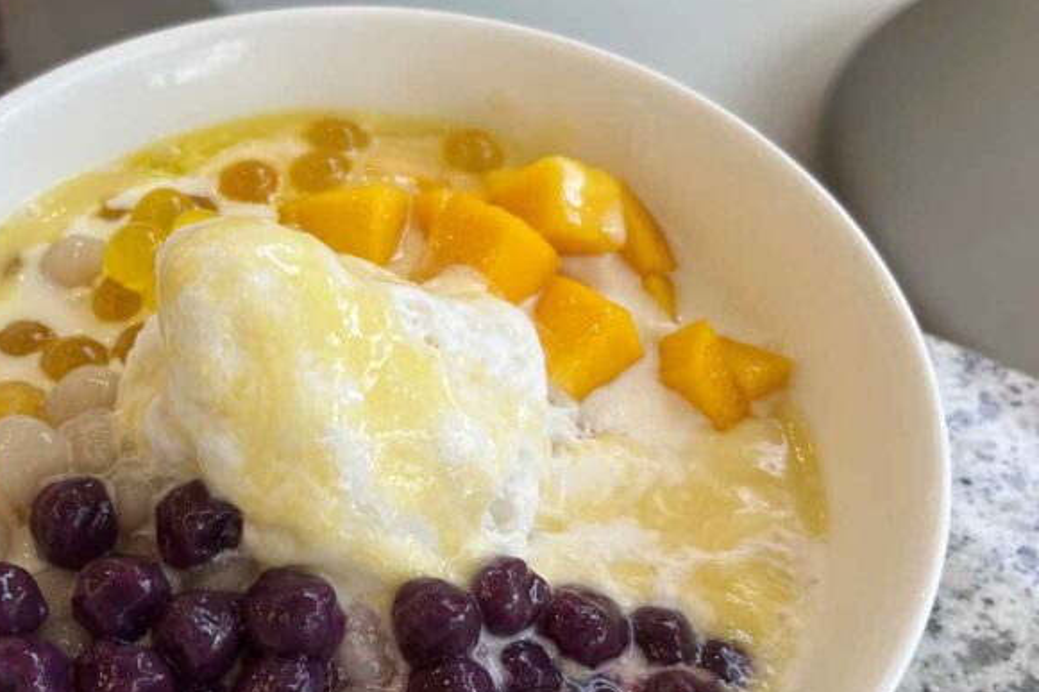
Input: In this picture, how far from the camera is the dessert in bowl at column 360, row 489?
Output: 36.1 centimetres
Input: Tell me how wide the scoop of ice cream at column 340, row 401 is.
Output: 6.5 centimetres
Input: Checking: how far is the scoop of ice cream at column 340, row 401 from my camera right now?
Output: 36.1 centimetres
